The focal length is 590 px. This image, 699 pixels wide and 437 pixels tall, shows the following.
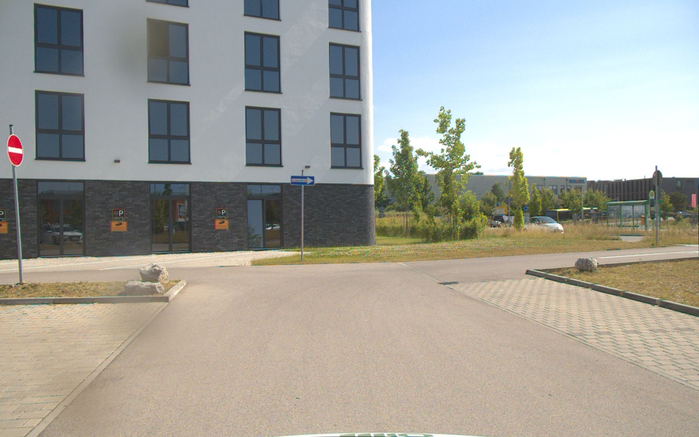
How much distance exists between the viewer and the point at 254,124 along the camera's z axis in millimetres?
26643

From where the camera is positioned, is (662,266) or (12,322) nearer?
(12,322)

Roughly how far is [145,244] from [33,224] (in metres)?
4.09

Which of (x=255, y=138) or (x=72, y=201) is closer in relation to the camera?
(x=72, y=201)

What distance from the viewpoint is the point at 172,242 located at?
2472cm

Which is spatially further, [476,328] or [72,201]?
[72,201]

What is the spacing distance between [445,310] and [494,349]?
3.02 meters

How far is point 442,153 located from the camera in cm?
3179

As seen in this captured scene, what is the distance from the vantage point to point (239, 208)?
84.8 feet

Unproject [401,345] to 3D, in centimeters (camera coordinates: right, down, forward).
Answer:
(57, 152, 717)

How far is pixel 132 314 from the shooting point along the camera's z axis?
9535 millimetres

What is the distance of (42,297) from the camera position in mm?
10657

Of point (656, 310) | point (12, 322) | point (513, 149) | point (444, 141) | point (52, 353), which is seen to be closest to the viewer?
point (52, 353)

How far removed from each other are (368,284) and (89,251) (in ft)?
46.6

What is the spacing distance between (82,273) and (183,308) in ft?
27.6

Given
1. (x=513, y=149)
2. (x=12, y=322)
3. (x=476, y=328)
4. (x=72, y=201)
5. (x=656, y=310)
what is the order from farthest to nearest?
(x=513, y=149) → (x=72, y=201) → (x=656, y=310) → (x=12, y=322) → (x=476, y=328)

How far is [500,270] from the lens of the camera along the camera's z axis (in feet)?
53.4

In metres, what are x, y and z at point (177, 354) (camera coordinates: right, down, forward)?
(-2.01, 1.50, 6.66)

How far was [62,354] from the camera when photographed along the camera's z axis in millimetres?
6752

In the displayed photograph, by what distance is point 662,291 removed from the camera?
11.7 m

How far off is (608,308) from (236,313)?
6.23 m

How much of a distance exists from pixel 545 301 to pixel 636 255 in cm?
919

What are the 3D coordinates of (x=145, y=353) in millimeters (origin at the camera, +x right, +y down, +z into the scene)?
(-2387, 1494, 6674)
